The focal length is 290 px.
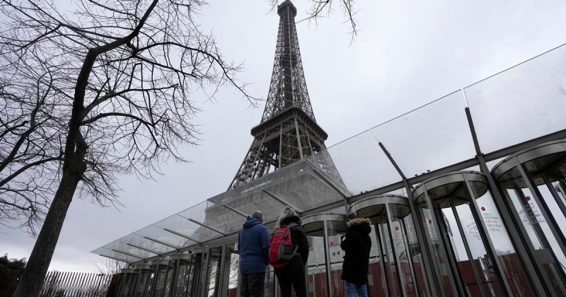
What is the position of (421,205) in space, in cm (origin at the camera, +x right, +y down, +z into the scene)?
(253, 104, 532)

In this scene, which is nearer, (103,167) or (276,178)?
(103,167)

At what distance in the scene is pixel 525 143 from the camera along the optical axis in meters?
4.73

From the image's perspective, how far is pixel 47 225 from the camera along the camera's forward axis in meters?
4.16

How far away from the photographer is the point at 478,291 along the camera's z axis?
459 cm

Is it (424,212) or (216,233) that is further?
(216,233)

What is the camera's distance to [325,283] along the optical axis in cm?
586

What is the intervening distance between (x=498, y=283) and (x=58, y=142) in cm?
764

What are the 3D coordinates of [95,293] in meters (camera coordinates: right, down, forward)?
(-9.11, 7.05, 14.16)

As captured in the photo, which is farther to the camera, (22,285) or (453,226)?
(453,226)

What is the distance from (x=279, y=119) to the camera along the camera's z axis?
98.6ft

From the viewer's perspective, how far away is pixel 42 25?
11.4 ft

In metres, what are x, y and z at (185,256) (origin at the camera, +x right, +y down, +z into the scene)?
(-3.39, 3.73, 10.05)

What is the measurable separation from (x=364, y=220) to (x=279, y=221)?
116 centimetres

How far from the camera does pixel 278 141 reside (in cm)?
3069

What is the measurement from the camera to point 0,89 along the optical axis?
4.58m

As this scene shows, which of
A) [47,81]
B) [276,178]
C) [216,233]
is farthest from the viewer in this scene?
[216,233]

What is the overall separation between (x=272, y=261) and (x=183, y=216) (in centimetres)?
587

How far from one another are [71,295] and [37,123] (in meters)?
12.3

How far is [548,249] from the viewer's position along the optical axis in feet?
12.6

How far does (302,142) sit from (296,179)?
2200cm

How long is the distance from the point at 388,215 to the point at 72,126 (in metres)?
5.57

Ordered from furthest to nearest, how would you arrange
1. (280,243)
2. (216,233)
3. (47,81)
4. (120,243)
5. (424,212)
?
(120,243) > (216,233) > (424,212) > (47,81) > (280,243)
